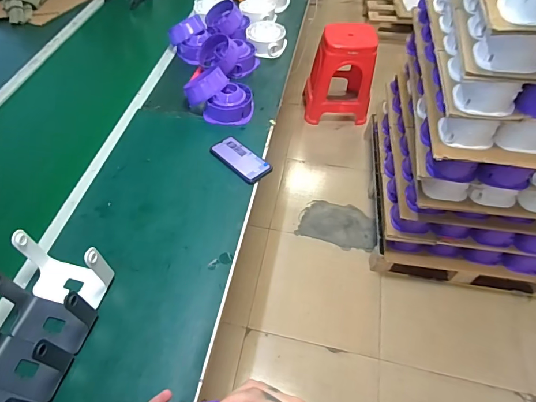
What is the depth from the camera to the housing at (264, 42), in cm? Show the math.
Edges: (247, 40), (287, 40)
Physical size across the view ≈ 13.3 cm
Size in pixels = 287 − 247 = 40 px
Focal length ≈ 370 px
Depth = focal length × physical size ÷ size in pixels = 370 × 13.3 ÷ 40 = 123.0 cm
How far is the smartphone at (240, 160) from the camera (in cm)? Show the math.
Edges: (219, 142), (262, 178)
Physical size across the view ≈ 14.1 cm
Size in pixels = √((262 − 219)² + (178 − 142)²) = 56 px
Depth = focal length × physical size ÷ size in pixels = 370 × 14.1 ÷ 56 = 93.2 cm
